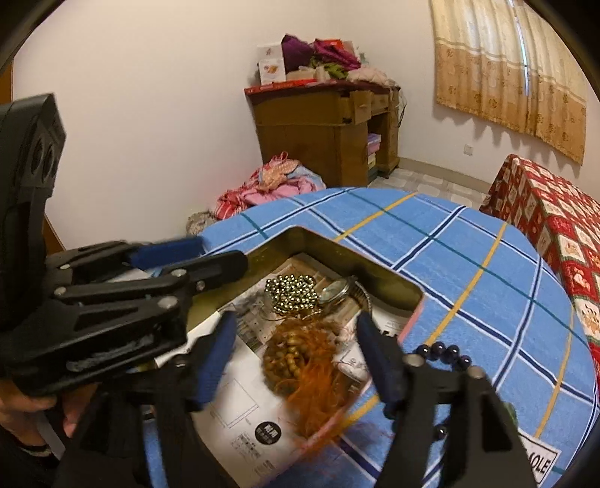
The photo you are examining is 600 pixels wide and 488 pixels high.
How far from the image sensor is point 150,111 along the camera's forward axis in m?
0.726

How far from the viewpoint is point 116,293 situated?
2.74 inches

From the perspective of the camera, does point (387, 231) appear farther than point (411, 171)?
No

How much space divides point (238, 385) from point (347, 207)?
264mm

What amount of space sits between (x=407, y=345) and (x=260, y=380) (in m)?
0.122

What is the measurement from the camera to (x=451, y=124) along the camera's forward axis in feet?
4.412

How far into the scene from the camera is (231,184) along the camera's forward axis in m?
1.272

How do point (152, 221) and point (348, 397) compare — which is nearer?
point (348, 397)

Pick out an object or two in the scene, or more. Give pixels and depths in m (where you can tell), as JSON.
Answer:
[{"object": "orange tassel", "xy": [300, 364], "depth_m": 0.146}, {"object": "shiny metal bead bracelet", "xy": [291, 293]}, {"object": "wristwatch", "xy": [336, 291], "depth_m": 0.194}, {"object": "wooden desk", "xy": [323, 128], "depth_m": 0.995}, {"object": "open metal tin", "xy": [379, 270], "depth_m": 0.181}, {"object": "blue plaid tablecloth", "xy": [469, 263], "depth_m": 0.207}]

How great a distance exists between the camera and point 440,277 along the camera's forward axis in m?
0.204

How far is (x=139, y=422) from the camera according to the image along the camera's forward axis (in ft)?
0.174

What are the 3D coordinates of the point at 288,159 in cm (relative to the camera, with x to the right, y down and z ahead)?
(-2.5, -51.8, 116.4)

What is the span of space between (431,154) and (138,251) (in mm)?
2225

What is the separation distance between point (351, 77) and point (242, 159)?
2.806 ft

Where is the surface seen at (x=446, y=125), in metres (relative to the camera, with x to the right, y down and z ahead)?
(1.295, -1.101, 1.378)

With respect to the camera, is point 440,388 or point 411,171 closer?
point 440,388

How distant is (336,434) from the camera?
12.1cm

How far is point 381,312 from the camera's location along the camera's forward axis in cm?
19.0
